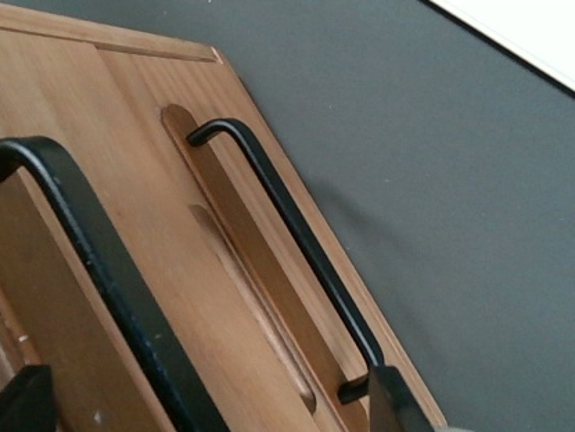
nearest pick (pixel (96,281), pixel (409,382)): Pixel (96,281).
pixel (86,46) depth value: 26.0 centimeters.
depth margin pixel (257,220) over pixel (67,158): 15.7 centimeters.
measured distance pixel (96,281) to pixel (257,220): 17.3 centimeters.
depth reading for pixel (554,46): 34.4 centimeters.
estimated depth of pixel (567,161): 35.8 centimeters.
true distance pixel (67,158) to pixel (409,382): 31.9 centimeters.
